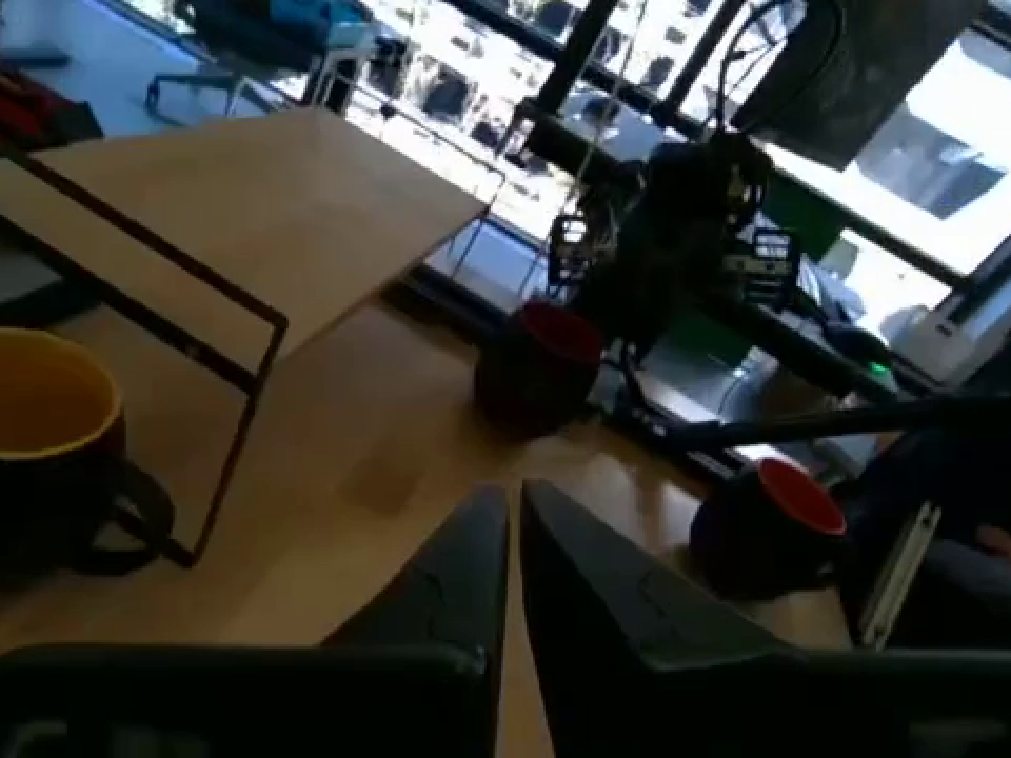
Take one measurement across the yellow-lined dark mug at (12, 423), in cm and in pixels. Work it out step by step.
True size ≈ 11.9 cm
Opposite edges: (3, 330), (29, 579)
Apparent size = sqrt((29 - 3)^2 + (579 - 330)^2) = 250 px
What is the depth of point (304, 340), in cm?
35.5
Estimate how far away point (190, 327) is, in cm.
32.0
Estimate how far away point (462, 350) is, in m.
0.73
